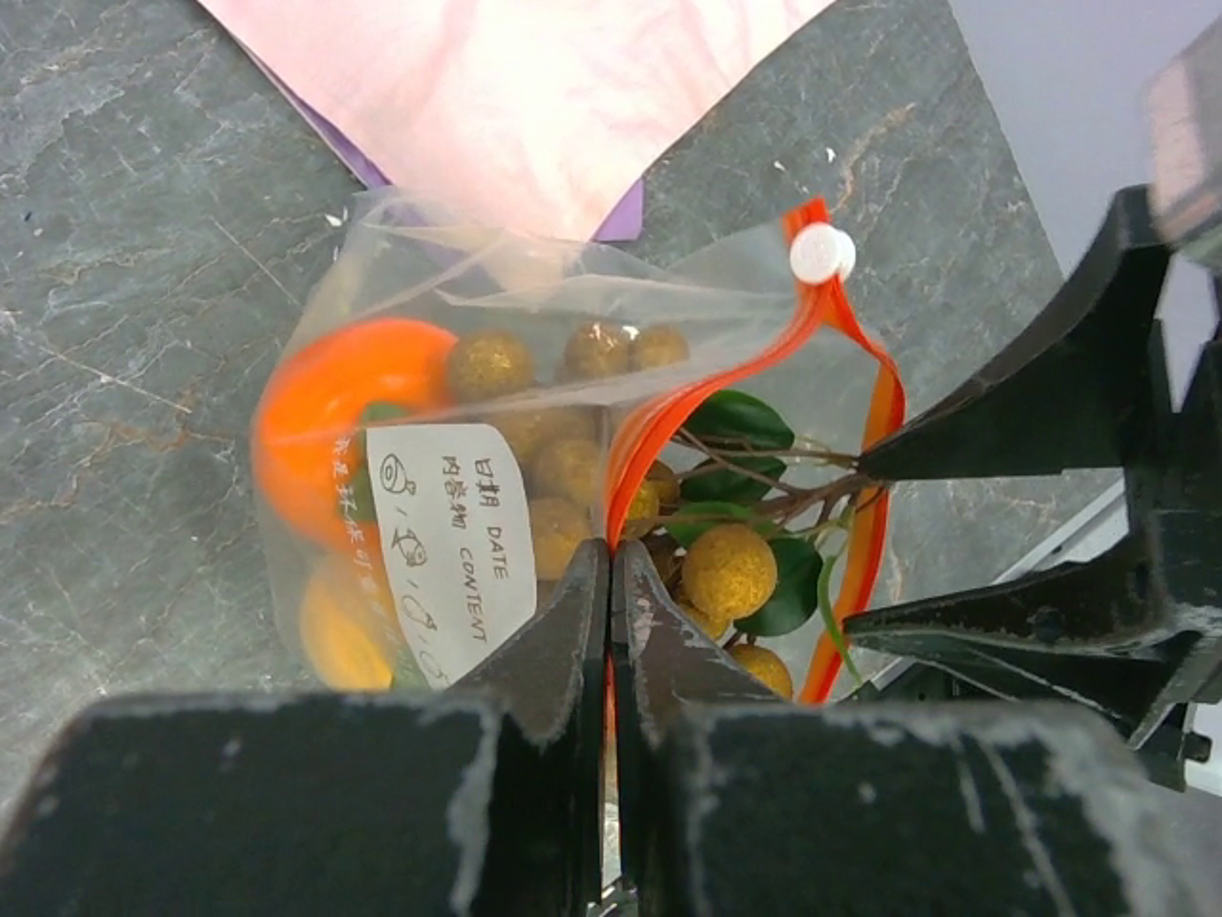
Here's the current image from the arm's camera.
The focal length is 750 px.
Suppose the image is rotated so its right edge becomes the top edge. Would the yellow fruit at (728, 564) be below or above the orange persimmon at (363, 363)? above
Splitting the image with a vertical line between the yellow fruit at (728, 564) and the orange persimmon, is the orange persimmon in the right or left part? left
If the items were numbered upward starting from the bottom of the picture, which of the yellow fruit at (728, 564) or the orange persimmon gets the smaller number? the yellow fruit
